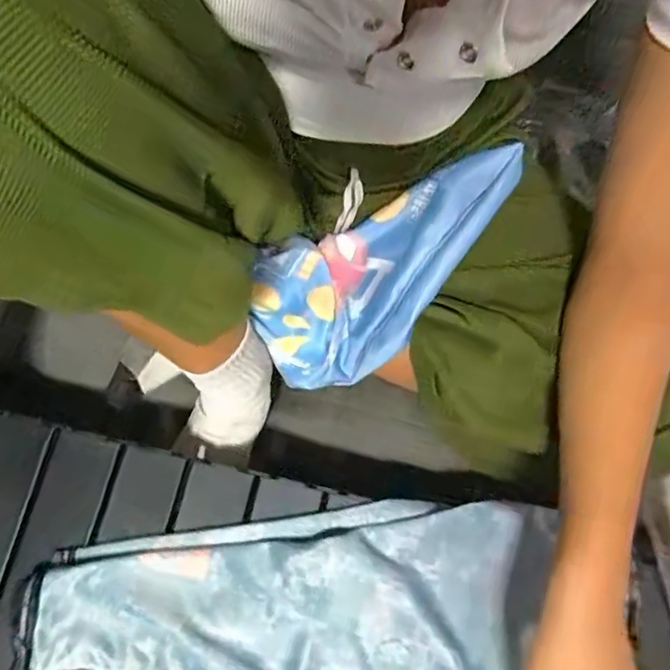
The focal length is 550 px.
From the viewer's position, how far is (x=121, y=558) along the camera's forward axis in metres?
0.431

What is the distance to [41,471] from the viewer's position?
465 millimetres

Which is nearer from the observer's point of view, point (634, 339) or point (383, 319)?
point (634, 339)

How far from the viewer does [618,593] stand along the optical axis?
0.324m

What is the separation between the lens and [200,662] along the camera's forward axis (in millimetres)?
414

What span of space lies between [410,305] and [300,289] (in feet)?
0.355

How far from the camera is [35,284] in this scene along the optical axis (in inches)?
10.98

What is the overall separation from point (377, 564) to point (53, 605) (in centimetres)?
24.5

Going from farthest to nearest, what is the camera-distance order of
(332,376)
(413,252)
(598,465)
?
(332,376) > (413,252) > (598,465)

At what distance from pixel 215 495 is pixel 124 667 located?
175 millimetres

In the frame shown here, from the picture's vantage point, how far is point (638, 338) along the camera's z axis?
341 mm

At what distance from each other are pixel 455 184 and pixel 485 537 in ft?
0.941

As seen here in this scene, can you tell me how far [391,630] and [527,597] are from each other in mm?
109

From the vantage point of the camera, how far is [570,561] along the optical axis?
33.0 centimetres

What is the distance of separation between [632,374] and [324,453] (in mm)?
309

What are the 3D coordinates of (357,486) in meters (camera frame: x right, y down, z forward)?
(0.022, 0.149, 0.543)

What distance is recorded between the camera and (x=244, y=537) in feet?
1.429

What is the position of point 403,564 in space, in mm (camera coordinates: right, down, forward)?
(53, 179, 431)

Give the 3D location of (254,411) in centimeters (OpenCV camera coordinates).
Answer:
(-7.4, 7.1, 51.4)

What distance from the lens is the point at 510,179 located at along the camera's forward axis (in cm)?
45.3

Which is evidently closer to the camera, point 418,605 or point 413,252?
point 418,605

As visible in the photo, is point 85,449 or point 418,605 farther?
point 85,449

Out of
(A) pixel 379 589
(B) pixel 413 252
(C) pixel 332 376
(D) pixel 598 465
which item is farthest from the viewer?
(C) pixel 332 376
